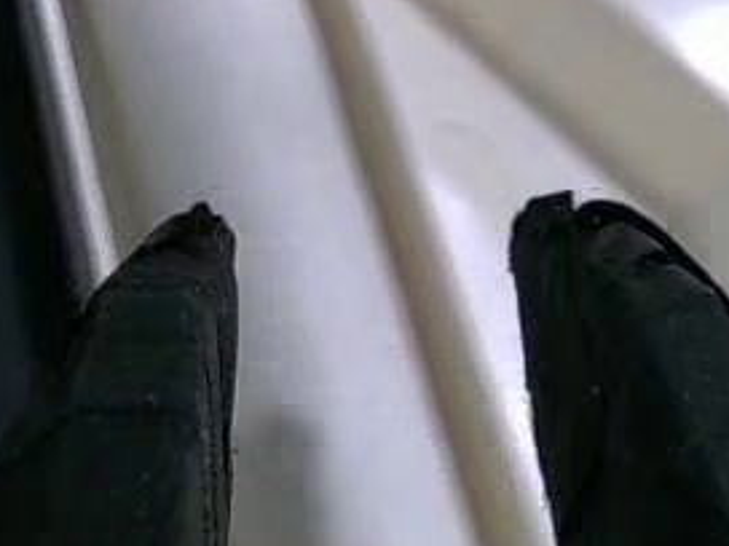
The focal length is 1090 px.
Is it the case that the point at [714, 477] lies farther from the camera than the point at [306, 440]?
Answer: no
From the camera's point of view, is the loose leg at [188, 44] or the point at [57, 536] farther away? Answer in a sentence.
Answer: I'd go with the loose leg at [188, 44].
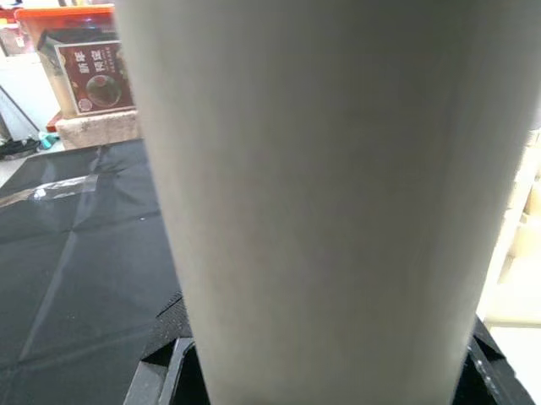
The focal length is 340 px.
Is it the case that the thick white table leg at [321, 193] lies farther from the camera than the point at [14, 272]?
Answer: no
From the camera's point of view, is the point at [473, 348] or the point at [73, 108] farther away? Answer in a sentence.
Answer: I'd go with the point at [73, 108].
